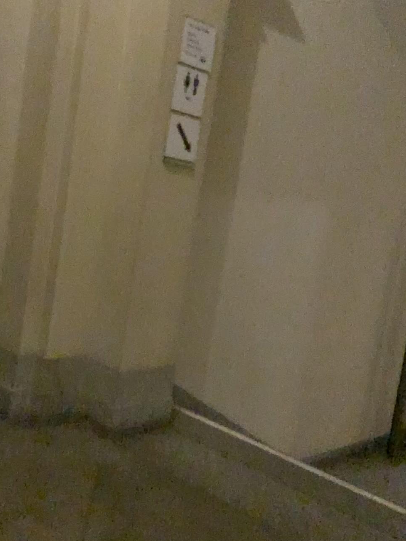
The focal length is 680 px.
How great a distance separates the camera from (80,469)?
2.84 metres

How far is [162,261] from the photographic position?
336 cm

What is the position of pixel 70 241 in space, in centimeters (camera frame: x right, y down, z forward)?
(-65, -14, 334)

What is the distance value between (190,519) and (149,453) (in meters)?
0.61

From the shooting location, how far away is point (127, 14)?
3215 mm

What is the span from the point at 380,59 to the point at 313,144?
0.92 meters

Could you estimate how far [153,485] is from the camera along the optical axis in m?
2.81

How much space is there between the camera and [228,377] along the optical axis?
4.51 m

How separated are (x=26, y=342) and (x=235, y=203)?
63.8 inches

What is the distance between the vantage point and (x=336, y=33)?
4703 mm

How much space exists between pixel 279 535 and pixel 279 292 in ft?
7.73

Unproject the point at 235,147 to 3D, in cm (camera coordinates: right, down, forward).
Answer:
(20, -75, 415)

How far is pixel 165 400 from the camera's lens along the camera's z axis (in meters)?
3.55

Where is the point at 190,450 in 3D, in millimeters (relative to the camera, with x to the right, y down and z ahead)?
(-58, 867, 3265)

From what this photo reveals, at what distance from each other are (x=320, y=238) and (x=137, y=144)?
2.13m

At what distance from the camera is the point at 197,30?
3.21 m

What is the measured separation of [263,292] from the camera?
463 centimetres

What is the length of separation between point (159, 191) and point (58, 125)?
567mm
